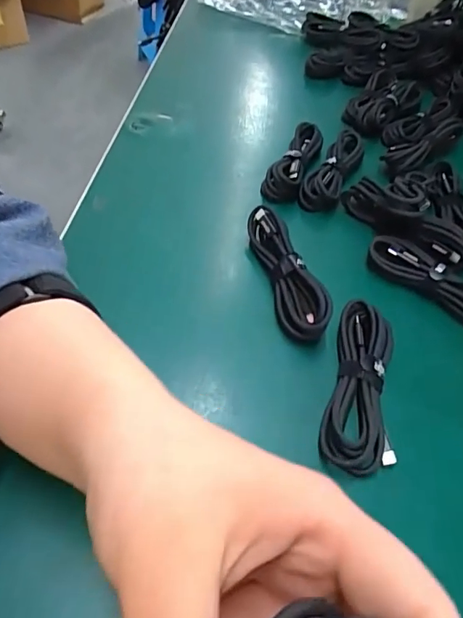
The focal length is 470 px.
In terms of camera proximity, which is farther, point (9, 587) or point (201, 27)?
point (201, 27)

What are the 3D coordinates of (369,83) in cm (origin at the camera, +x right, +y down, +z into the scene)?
(16.5, -26.9, 54.4)

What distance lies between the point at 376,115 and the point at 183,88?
21.1 cm

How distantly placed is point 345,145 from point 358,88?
0.510ft

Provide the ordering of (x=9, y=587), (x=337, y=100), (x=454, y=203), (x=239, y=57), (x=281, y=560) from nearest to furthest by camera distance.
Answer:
(x=281, y=560), (x=9, y=587), (x=454, y=203), (x=337, y=100), (x=239, y=57)

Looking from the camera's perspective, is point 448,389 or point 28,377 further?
point 448,389

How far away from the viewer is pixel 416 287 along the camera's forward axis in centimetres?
35.3

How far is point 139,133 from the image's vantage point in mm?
454

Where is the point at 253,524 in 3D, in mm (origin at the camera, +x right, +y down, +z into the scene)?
(6, 55, 125)

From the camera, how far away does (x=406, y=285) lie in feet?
1.17

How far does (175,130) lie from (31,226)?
0.820 ft

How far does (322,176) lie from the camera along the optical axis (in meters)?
0.41

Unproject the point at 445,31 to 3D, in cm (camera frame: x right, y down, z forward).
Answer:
(26.5, -34.2, 55.8)

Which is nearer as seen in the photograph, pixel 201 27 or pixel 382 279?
pixel 382 279

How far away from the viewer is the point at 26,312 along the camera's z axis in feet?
0.70

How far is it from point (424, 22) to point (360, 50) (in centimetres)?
10.6

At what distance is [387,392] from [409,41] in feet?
1.51

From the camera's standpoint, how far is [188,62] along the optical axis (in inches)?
21.82

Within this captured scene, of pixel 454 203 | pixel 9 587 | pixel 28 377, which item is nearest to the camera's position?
pixel 28 377

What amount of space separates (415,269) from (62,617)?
11.90 inches

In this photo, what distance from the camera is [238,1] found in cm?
68.5

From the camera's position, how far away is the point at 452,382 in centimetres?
35.1

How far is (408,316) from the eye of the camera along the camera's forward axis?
0.36 metres
